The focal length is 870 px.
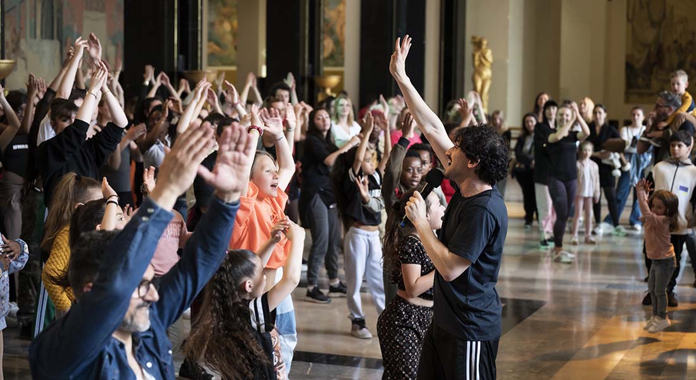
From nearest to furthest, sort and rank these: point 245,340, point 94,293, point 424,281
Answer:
point 94,293 → point 245,340 → point 424,281

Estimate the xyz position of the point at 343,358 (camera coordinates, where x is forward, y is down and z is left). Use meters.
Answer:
(6.10, 1.18, 0.03)

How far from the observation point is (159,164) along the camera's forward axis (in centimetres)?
734

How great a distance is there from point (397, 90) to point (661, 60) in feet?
40.7

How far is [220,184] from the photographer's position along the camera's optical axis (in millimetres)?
2236

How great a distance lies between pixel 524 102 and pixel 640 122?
1261 centimetres

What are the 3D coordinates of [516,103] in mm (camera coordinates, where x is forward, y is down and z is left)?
(25078, -2499, -4862)

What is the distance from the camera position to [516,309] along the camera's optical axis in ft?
25.8

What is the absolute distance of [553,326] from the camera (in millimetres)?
7207

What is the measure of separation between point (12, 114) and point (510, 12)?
737 inches

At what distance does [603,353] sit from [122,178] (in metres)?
4.10

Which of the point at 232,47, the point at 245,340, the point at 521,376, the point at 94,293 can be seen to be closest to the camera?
the point at 94,293

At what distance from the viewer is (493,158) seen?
11.9 ft

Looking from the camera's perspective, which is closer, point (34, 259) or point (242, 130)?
point (242, 130)

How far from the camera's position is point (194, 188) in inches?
255

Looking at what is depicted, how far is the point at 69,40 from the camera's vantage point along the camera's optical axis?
1188 centimetres

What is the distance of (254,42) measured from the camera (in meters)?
22.0

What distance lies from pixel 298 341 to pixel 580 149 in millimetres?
7129

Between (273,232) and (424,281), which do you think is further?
(424,281)

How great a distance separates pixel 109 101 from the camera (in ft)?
18.8

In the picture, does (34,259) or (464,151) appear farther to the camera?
(34,259)

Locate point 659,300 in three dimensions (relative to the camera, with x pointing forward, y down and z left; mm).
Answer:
(7031, 895, -2519)

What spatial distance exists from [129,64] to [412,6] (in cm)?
641
